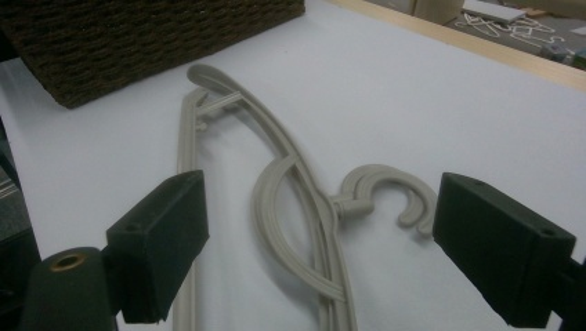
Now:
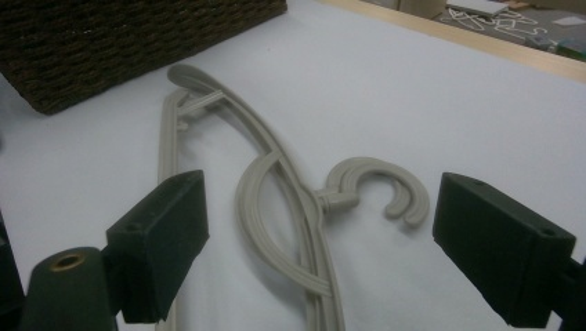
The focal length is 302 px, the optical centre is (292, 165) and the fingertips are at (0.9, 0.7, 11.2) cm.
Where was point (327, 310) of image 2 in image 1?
[340, 315]
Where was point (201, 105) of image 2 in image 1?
[219, 105]
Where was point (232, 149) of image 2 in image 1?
[250, 151]
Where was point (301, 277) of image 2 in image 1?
[316, 281]
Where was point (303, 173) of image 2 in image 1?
[319, 178]
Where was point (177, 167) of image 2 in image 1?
[195, 167]
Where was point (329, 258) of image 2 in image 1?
[343, 264]
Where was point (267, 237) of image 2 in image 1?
[283, 241]
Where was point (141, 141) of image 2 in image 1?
[160, 139]
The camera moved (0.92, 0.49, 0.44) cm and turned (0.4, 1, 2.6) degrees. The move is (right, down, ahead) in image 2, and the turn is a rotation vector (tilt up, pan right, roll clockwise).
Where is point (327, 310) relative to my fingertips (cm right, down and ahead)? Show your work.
In image 1: (340, 315)
Lens distortion: small
Corrected for the turn = (340, 315) rotated by (-0.4, -1, -2.6) degrees = (342, 315)
Shift in x = 342 - 327 = 15 px
Pixels from centre = 342 - 292 = 50 px
Depth = (focal length × move right - pixels from centre × move ahead) / shift = (302 × 0.92 - 50 × 0.44) / 15 = (277.84 - 22) / 15 = 255.84 / 15 = 17.1 cm
Right of the camera = (x - centre x) × depth / focal length = (327 - 292) × 17.1 / 302 = 2.0 cm
Down from the camera = (y - centre y) × depth / focal length = (310 - 165) × 17.1 / 302 = 8.2 cm
Offset = (right, down, depth) - fingertips = (2.0, 8.2, 17.1) - (0.9, 0.7, 11.2) = (1.1, 7.5, 5.9) cm
Between the fingers? no
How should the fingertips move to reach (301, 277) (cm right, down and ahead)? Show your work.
In image 1: (316, 281)
Lens distortion: small
Corrected for the turn = (316, 281) rotated by (-0.4, -1, -2.6) degrees = (316, 282)
Shift in x = 316 - 301 = 15 px
Pixels from centre = 316 - 292 = 24 px
Depth = (focal length × move right - pixels from centre × move ahead) / shift = (302 × 0.92 - 24 × 0.44) / 15 = (277.84 - 10.56) / 15 = 267.28 / 15 = 17.8 cm
Right of the camera = (x - centre x) × depth / focal length = (301 - 292) × 17.8 / 302 = 0.5 cm
Down from the camera = (y - centre y) × depth / focal length = (277 - 165) × 17.8 / 302 = 6.6 cm
Offset = (right, down, depth) - fingertips = (0.5, 6.6, 17.8) - (0.9, 0.7, 11.2) = (-0.4, 5.9, 6.6) cm
Between the fingers? no
